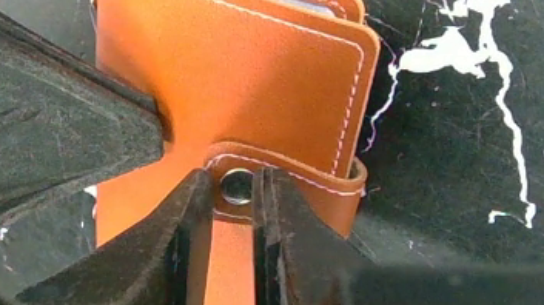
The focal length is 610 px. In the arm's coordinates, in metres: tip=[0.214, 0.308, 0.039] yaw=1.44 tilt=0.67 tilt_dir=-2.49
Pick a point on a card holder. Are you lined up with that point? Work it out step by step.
Card holder: at (255, 59)
Going straight down, the gripper lands at: (234, 176)
Gap right in the picture ≈ 0.002 m
Gap up in the picture ≈ 0.030 m
Picture right, in the arm's axes = (cos(yaw), sin(yaw)) = (cos(1.44), sin(1.44)) = (0.130, 0.991)
Picture up, in the arm's axes = (-sin(yaw), cos(yaw)) = (-0.991, 0.130)
Move = gap right × picture right + gap up × picture up = 0.002 × (0.130, 0.991) + 0.030 × (-0.991, 0.130) = (-0.029, 0.006) m
Target = tip + move = (0.214, 0.308) + (-0.029, 0.006) = (0.185, 0.314) m
Length of the move = √((-0.029)² + 0.006²) = 0.030 m
Lined up (within 0.02 m)? 0.030 ≥ 0.02, so no
